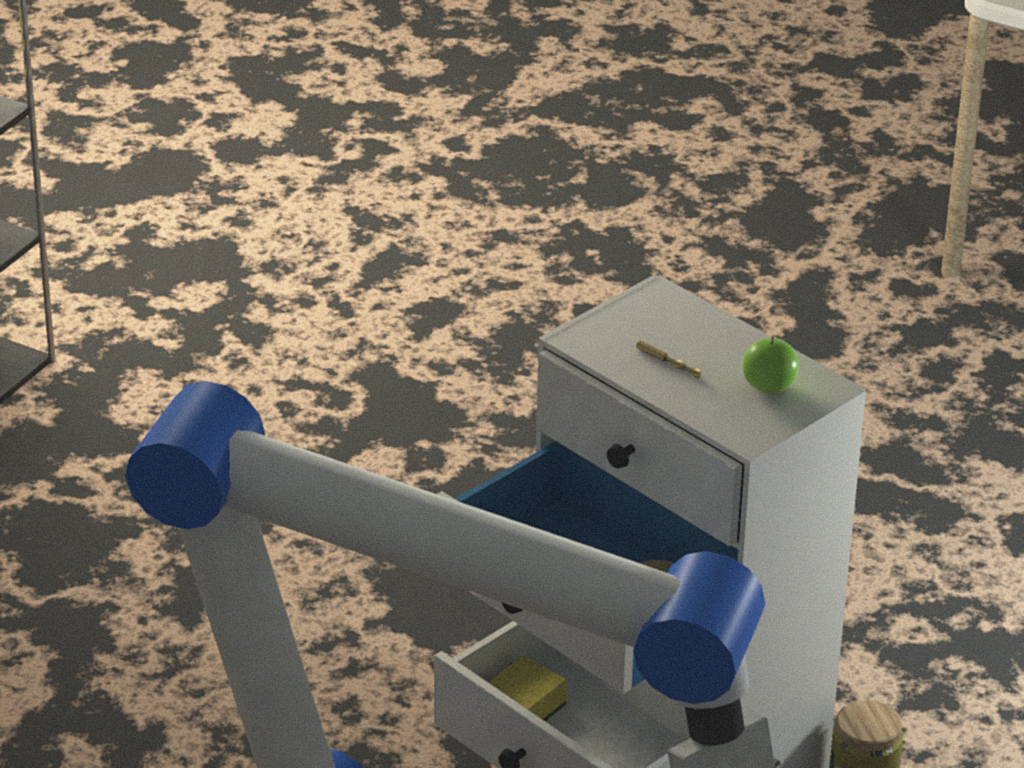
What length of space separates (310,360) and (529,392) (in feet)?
1.039

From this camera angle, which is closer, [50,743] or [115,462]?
[50,743]

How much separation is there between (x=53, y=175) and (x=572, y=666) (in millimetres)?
1510

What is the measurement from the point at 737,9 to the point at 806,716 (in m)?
1.966

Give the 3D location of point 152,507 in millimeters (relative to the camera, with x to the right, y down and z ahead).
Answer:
(-360, 124, 3160)

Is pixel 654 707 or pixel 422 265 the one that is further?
pixel 422 265

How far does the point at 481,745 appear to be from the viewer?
11.759 feet

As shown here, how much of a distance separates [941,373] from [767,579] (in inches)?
42.99

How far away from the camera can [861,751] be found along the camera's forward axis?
142.25 inches

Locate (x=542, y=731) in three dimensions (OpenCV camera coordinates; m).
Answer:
(0.034, 0.383, 3.481)

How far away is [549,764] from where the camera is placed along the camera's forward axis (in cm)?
349.8

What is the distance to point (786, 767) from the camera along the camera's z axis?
11.965 ft

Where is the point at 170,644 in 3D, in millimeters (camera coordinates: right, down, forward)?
(-426, 325, 3938)

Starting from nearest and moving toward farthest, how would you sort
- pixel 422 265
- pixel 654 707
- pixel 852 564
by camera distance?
1. pixel 654 707
2. pixel 852 564
3. pixel 422 265

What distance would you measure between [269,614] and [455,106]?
1919mm

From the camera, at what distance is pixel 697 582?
3115 millimetres

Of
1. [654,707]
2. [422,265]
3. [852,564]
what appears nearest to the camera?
[654,707]

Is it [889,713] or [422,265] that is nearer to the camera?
[889,713]

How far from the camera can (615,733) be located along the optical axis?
11.905 feet

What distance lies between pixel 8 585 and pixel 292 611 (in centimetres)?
36.8

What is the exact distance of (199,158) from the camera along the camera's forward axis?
489.1 cm

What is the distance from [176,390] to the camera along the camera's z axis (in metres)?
4.384

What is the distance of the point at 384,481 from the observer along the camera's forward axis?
3148 millimetres
